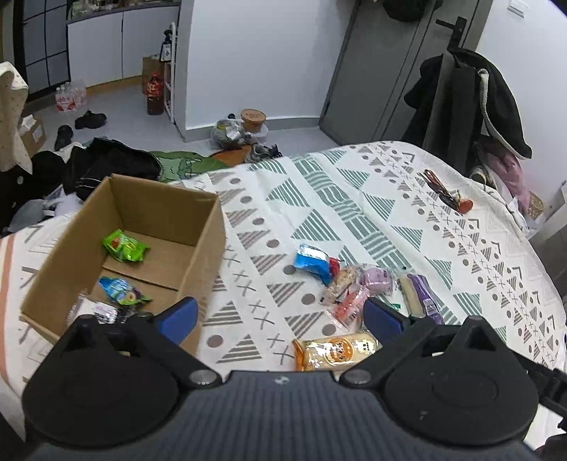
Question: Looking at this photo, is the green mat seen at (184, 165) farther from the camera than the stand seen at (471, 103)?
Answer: Yes.

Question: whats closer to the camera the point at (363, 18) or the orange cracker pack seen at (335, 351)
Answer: orange cracker pack seen at (335, 351)

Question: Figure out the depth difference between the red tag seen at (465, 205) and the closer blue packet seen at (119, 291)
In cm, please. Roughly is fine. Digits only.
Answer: 26

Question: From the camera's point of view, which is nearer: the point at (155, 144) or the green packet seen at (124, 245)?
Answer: green packet seen at (124, 245)

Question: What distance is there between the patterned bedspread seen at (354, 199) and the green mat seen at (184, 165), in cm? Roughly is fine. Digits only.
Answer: 93

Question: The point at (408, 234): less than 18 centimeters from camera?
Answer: No.

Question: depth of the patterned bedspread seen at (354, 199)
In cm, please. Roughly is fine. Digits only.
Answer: 46

